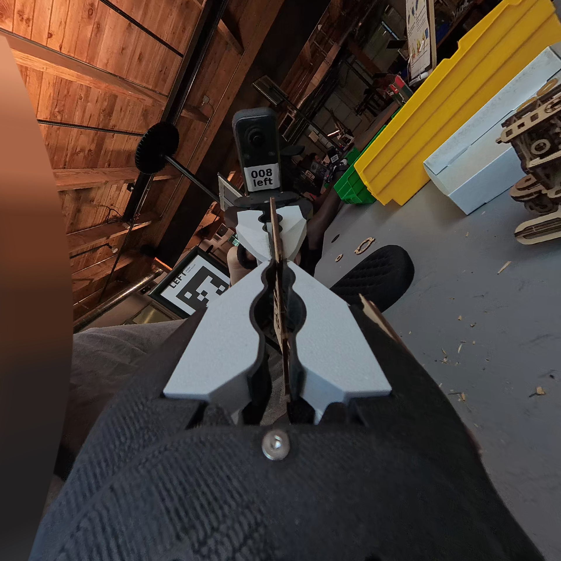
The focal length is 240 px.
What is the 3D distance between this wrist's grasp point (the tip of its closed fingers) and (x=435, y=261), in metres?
0.202

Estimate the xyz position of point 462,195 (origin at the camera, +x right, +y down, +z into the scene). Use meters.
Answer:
(0.195, -0.091, 0.252)

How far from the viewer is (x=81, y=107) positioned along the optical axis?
269.5 centimetres

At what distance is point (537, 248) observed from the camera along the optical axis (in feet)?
0.568

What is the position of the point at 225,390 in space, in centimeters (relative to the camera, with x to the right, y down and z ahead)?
(-1.5, 3.1, 6.6)

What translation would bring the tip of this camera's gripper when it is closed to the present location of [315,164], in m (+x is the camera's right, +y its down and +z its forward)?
(0.522, -1.725, 3.388)

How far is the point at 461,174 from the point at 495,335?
0.915 feet

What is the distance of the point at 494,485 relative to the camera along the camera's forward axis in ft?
0.376

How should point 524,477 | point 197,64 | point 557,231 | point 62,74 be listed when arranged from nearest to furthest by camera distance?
point 524,477 → point 557,231 → point 62,74 → point 197,64

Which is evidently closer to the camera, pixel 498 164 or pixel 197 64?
pixel 498 164

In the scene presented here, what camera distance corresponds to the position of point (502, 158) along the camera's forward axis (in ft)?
0.739

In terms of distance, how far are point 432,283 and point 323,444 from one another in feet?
0.800

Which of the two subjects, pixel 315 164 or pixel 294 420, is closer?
pixel 294 420

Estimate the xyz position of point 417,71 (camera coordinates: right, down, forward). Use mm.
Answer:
(509, -777, 876)

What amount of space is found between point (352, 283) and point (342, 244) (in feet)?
0.956

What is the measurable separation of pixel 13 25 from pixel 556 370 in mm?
3465

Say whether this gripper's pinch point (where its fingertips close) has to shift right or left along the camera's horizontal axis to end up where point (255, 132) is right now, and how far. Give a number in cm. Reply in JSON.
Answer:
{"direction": "left", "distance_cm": 2.3}

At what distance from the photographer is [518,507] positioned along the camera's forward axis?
10.4cm

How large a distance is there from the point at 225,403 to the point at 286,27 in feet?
18.452

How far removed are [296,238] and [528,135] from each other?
0.170m

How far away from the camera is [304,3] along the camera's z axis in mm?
3690

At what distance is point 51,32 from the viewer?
6.731 feet

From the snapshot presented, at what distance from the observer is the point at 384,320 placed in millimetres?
124

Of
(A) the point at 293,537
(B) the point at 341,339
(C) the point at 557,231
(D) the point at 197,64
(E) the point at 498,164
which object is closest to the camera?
(A) the point at 293,537

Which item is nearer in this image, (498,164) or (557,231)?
(557,231)

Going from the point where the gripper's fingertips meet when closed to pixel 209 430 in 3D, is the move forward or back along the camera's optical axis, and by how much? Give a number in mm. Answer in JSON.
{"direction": "back", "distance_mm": 101}

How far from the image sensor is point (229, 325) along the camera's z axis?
0.086m
